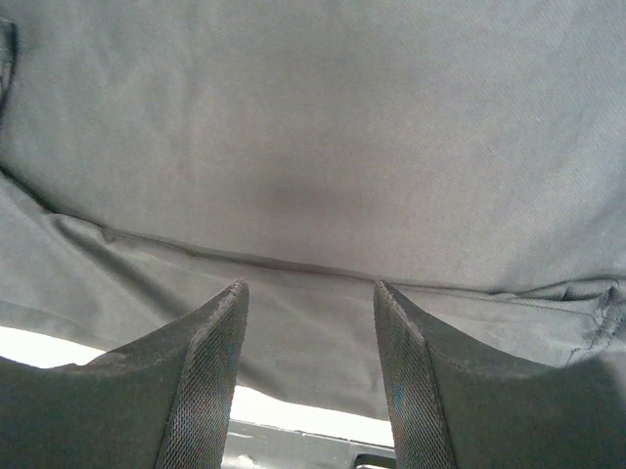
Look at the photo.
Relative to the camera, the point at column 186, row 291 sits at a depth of 0.23m.
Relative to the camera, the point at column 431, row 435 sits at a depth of 0.08m.
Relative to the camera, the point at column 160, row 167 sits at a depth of 0.20m.
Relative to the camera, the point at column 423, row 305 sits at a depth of 0.23m.
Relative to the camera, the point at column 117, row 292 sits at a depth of 0.24m.
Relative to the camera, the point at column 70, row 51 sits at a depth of 0.18m.
